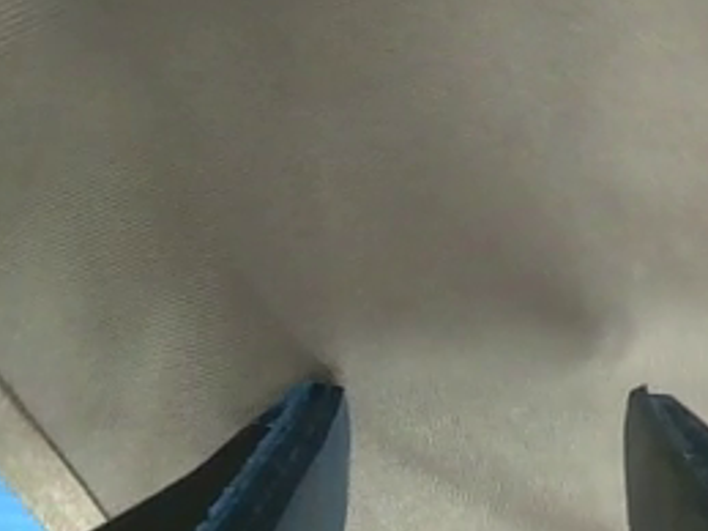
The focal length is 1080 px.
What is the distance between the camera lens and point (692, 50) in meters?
0.14

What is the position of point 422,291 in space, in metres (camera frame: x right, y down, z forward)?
(0.010, 0.004, 0.147)

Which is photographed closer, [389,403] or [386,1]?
[386,1]

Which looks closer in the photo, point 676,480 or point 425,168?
point 676,480

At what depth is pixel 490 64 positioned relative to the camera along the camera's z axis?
0.13 metres

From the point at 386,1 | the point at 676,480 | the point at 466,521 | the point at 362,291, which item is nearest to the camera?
the point at 676,480

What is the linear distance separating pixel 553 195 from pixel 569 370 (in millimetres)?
31

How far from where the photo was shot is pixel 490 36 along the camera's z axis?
12.9cm

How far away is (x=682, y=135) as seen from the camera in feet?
0.47

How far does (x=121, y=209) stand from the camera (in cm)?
13.2

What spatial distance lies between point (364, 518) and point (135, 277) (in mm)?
57

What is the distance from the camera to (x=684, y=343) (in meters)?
0.16

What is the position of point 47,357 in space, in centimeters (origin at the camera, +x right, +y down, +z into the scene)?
(-3.8, 1.2, 14.1)

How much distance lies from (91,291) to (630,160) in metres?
0.07

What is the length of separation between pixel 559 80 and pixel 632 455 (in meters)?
0.05

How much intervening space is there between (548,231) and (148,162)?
0.05 metres

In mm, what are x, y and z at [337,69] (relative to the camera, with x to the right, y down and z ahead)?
(-2, -23, 127)

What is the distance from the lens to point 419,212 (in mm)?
140

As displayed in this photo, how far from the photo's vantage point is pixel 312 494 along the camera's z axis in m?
0.12

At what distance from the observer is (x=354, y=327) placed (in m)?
0.15

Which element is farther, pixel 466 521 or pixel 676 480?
pixel 466 521

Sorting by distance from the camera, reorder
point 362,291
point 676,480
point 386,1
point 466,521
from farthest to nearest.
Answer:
point 466,521 > point 362,291 > point 386,1 > point 676,480

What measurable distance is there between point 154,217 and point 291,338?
0.03 m
